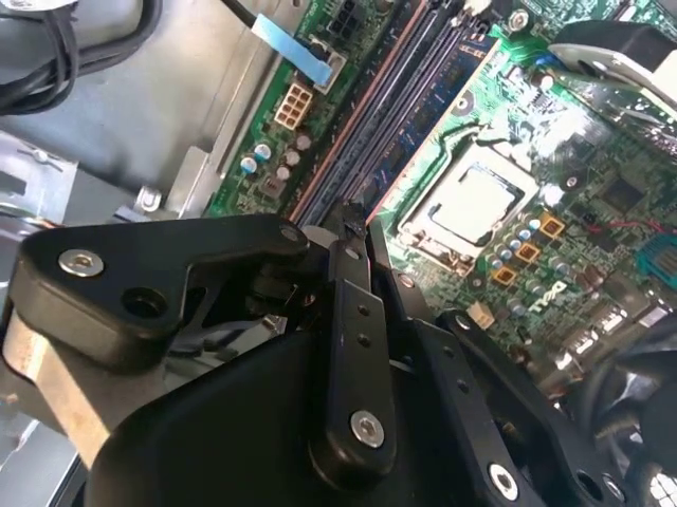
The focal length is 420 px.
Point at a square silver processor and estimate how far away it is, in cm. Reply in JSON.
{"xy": [480, 192], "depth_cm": 21.5}
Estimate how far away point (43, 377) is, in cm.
6.8
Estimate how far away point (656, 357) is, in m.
0.198
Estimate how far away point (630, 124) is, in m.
0.171
